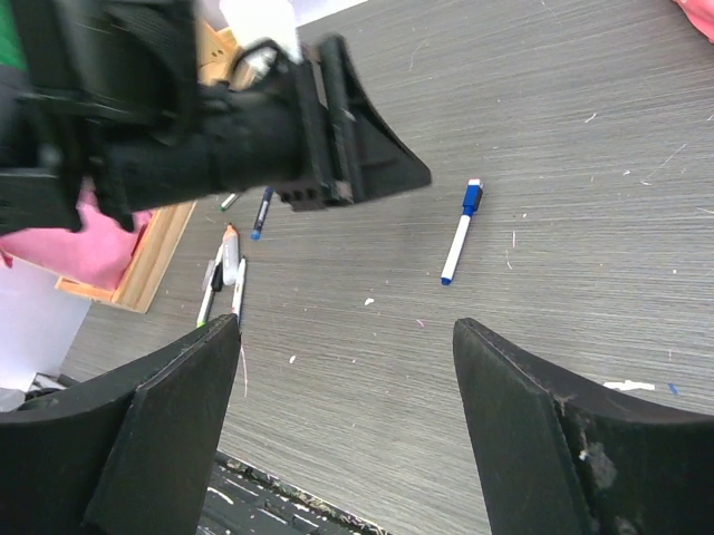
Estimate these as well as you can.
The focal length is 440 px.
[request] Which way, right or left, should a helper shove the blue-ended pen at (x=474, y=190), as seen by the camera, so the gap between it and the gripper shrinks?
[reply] left
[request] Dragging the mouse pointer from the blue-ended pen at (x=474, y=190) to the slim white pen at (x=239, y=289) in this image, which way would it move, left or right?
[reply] left
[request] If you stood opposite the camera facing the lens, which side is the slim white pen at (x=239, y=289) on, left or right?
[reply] right
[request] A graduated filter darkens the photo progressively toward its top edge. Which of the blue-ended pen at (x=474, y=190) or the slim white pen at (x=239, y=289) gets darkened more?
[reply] the blue-ended pen
